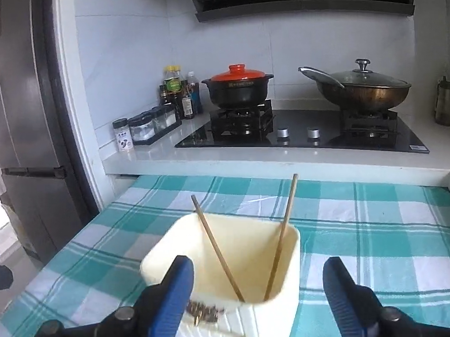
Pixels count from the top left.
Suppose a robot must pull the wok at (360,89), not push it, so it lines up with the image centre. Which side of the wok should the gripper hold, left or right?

left

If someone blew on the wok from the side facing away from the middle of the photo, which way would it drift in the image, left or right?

left

